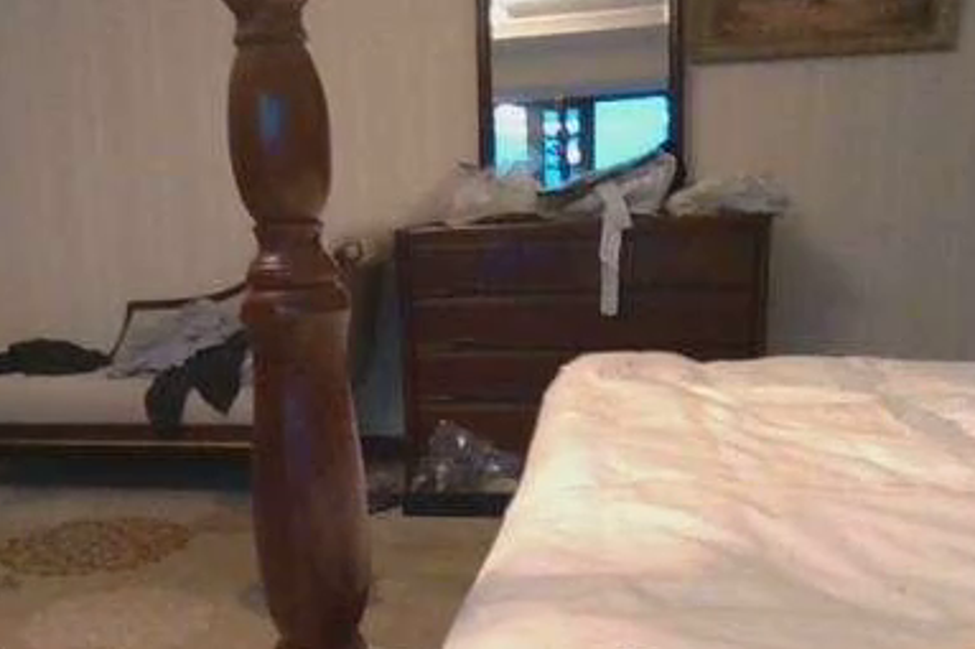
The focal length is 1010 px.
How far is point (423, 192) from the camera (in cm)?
374.1
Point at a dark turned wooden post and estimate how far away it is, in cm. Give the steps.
Position in the image: (309, 459)
Edges: (244, 301), (343, 293)
Apparent span = sqrt((343 - 244)^2 + (301 - 293)^2) = 99 px
Physical span ≈ 8.1 cm
Distance from the camera = focal length * physical span / apparent span = 1010 * 8.1 / 99 = 82.6 cm
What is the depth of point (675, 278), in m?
3.144
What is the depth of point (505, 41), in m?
3.538
